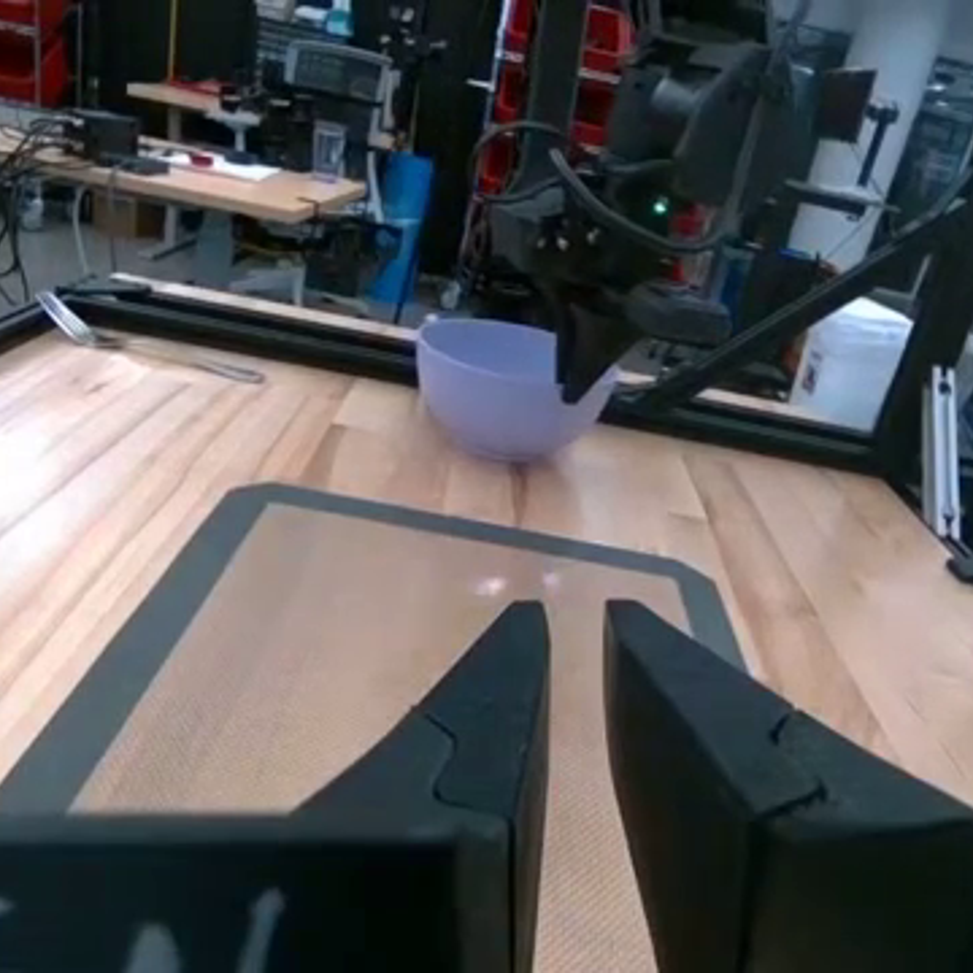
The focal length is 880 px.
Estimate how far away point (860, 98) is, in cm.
339.7
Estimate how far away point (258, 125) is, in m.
2.653
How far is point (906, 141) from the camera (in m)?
3.522
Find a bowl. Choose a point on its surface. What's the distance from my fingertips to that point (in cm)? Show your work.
Where the fingertips would meet: pixel (583, 647), depth ≈ 11.0 cm
Bowl: pixel (512, 393), depth ≈ 59.7 cm
Ahead = object depth − fingertip depth = 59.7 − 11.0 = 48.7 cm
Right of the fingertips ≈ -0.3 cm
Down from the fingertips ≈ -8.8 cm
Total distance = √(ahead² + right² + down²) = √(48.7² + (-0.3)² + (-8.8)²) = 49.5 cm
